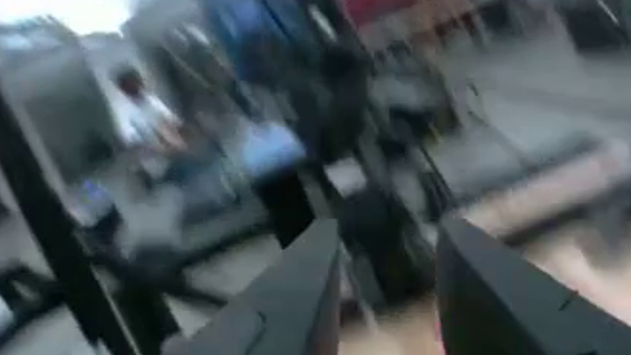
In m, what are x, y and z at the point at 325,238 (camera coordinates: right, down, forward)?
(0.001, 0.009, 0.096)

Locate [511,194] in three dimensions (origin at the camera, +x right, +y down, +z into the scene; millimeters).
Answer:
(251, 21, 799)

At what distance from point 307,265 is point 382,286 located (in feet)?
2.063

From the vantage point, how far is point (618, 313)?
1.721 ft

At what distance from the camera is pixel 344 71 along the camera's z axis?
2.157 ft

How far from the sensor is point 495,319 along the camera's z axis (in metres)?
0.076

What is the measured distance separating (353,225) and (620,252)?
0.272 m

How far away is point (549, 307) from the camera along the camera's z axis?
2.82 inches

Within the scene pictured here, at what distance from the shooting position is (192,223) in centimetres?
98.1

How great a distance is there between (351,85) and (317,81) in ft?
0.124

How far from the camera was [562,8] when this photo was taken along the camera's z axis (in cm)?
340.7

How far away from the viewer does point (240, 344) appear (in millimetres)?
65

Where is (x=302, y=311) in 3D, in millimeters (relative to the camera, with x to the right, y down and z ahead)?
(-2, 15, 73)

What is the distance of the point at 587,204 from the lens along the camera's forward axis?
0.696 m

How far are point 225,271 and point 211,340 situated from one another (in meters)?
0.840

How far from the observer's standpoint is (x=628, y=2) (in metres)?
3.320
